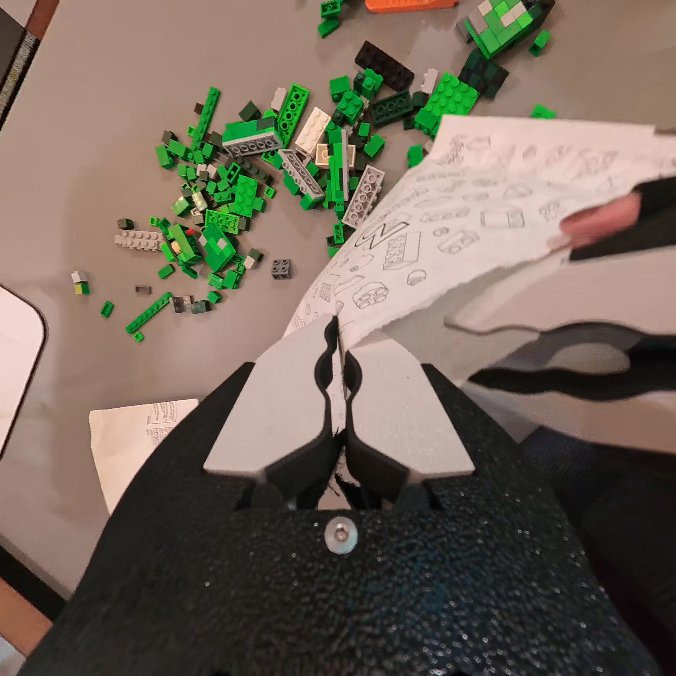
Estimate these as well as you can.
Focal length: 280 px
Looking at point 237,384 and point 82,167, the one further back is point 82,167.
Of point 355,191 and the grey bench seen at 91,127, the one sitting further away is the grey bench seen at 91,127.
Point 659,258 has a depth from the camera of 8.0 centimeters.
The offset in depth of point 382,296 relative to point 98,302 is -17.7 centimeters.
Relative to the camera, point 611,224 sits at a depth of 10.4 centimeters.
